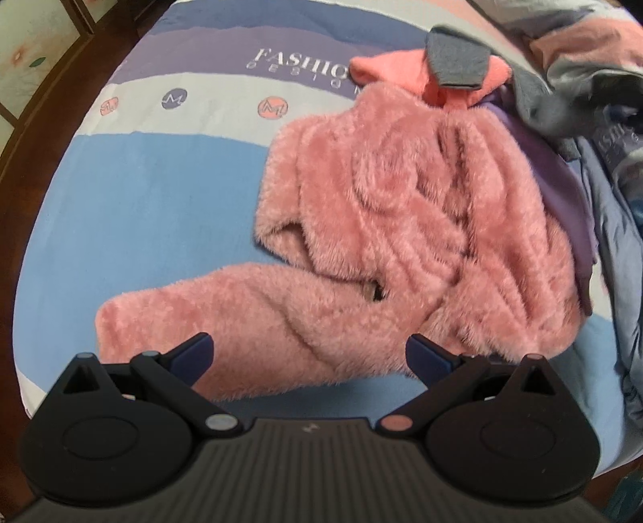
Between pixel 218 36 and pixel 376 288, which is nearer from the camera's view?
pixel 376 288

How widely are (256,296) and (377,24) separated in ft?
1.71

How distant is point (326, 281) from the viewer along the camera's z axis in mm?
274

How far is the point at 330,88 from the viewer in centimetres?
35.8

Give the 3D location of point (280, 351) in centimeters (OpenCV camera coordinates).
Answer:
(-3.1, 7.9, 27.6)

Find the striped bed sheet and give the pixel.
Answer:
[152, 192]

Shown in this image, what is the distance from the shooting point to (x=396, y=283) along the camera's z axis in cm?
25.9

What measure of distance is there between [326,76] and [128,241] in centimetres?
34.3

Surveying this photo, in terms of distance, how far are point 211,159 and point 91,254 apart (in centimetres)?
19.4

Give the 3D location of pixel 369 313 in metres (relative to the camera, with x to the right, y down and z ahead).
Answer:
(0.049, 0.040, 0.256)

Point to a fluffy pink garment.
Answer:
(402, 225)

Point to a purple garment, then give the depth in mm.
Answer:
(562,189), 274 mm

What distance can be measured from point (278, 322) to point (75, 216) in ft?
1.04

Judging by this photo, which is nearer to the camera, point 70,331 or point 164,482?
point 164,482

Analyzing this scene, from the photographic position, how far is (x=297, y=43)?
1.252 ft

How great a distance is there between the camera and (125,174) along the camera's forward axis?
1.058 ft

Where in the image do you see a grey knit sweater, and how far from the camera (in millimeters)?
(457,60), 278 millimeters

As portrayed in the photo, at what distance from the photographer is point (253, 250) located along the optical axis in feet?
1.00

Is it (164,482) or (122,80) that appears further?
(122,80)

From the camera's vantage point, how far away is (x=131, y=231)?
306mm

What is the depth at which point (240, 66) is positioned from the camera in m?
0.37
